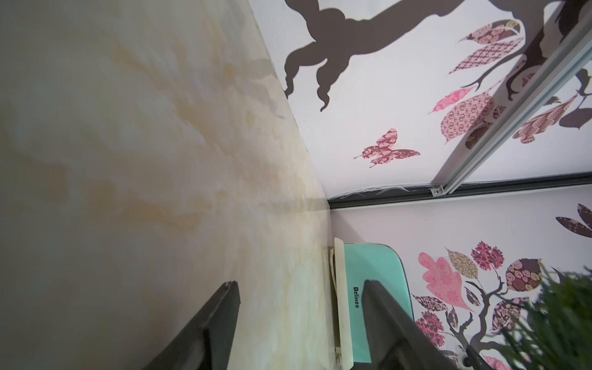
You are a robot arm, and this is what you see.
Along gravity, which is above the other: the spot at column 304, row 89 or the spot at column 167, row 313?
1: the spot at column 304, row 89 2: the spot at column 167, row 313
1
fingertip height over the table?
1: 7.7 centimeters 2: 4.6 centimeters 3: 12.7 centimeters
2
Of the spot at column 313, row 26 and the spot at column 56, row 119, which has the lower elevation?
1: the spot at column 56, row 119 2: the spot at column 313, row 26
1
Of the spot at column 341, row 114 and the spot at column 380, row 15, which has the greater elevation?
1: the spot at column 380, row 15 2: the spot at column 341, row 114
1
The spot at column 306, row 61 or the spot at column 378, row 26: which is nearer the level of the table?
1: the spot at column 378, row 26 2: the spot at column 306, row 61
2
